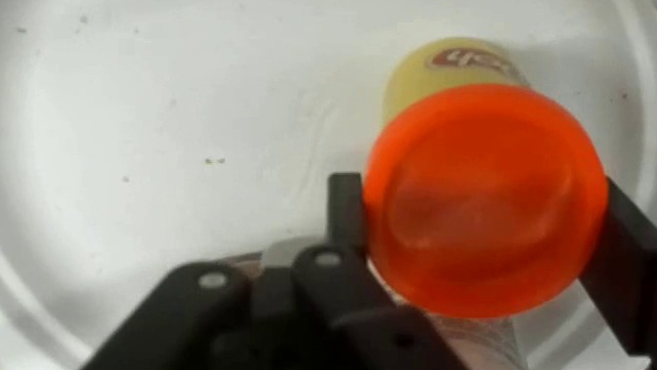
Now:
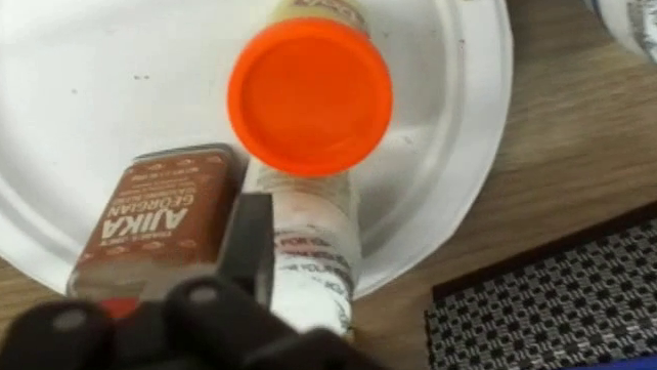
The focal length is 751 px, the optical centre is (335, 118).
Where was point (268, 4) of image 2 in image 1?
[390, 63]
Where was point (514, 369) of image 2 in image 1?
out of view
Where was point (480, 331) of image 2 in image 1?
out of view
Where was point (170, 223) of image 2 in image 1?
out of view
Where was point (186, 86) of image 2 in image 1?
[273, 172]
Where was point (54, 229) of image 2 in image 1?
hidden
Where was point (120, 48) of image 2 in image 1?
[186, 123]
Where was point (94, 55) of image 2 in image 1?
[152, 133]
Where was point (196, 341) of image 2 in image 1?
on the gripper
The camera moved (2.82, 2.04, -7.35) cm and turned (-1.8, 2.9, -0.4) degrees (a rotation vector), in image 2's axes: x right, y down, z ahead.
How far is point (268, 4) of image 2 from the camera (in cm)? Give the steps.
Match in image 1: (390, 63)
Lens distortion: small
With the camera's turn undone = (390, 63) rotated by (1.8, -2.9, 0.4) degrees = (352, 40)
Parallax in x = 352 − 268 = 84 px
Pixels from centre = 352 − 335 = 17 px
Depth = (focal length × move right − pixels from centre × move ahead) ÷ parallax = (751 × 2.82 − 17 × (-7.35)) ÷ 84 = (2117.82 − (-124.95)) ÷ 84 = 2242.77 ÷ 84 = 26.7 cm
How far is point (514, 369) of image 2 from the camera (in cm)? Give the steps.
Match in image 1: out of view, so can't triangulate
Estimated depth ≈ 26.8 cm
